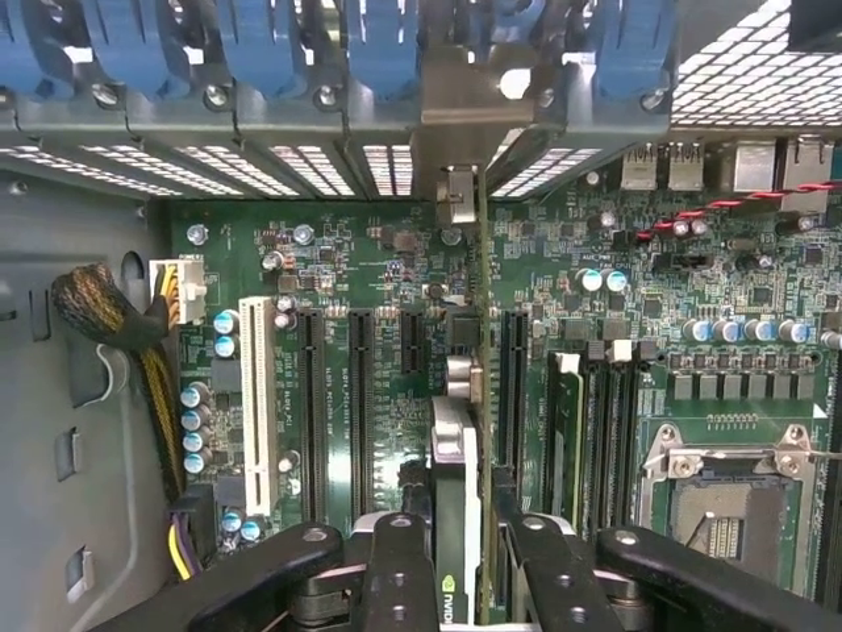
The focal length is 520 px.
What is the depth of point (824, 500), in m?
0.223
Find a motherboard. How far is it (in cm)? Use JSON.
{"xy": [662, 368], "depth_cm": 21.5}
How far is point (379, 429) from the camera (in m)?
0.215
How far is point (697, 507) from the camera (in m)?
0.220
